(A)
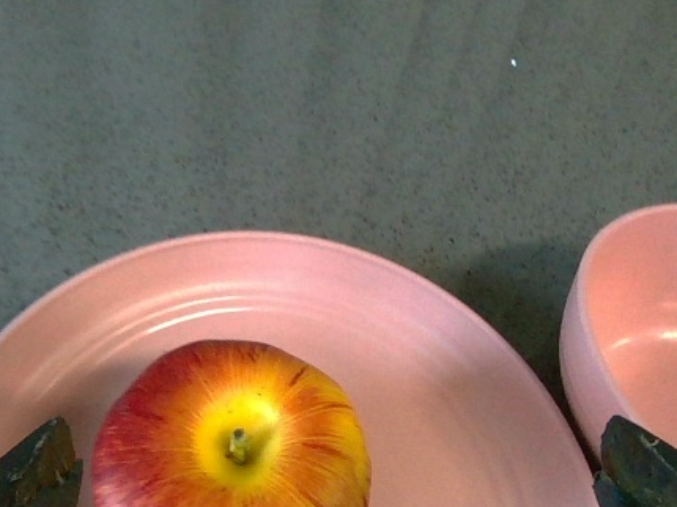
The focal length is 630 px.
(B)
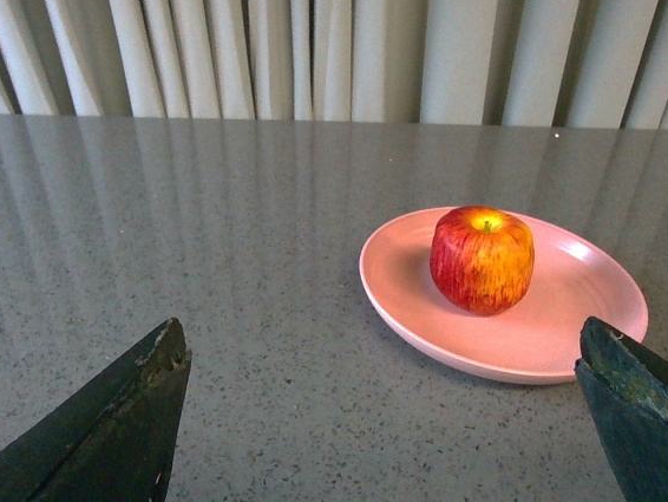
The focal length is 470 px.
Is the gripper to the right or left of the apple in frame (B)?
Left

